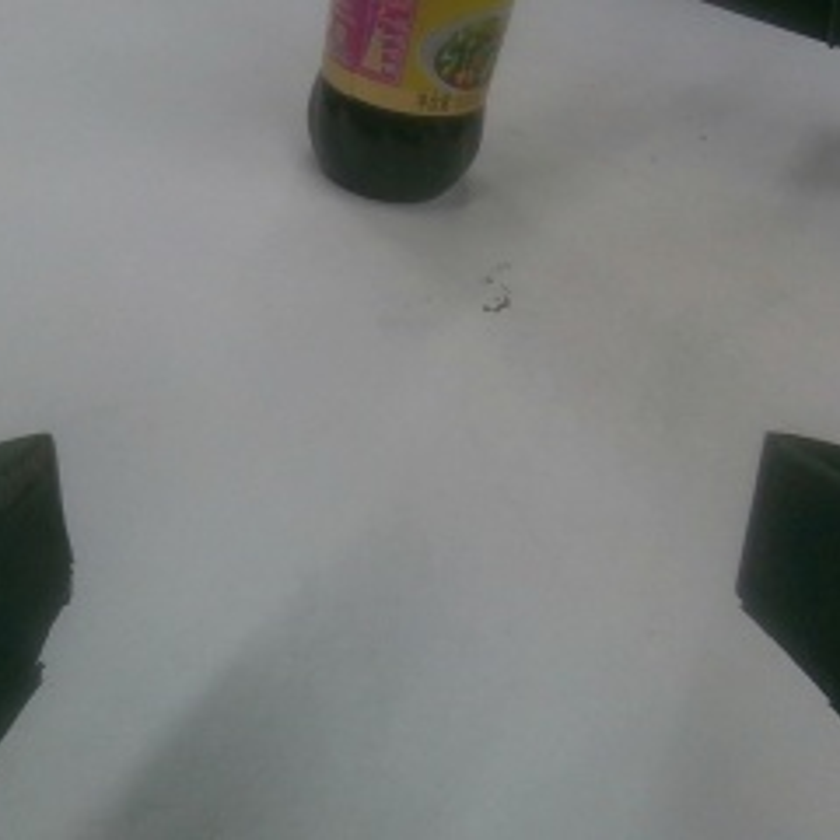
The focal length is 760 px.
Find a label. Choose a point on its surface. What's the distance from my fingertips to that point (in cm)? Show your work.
Where the fingertips would meet: at (393, 470), depth ≈ 11.4 cm
Label: at (407, 47), depth ≈ 23.7 cm
Ahead = object depth - fingertip depth = 23.7 - 11.4 = 12.3 cm
Right of the fingertips ≈ 1.5 cm
Down from the fingertips ≈ -12.4 cm
Distance = √(ahead² + right² + down²) = √(12.3² + 1.5² + (-12.4)²) = 17.5 cm
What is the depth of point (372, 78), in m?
0.247
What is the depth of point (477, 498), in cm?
19.2
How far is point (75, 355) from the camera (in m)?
0.206
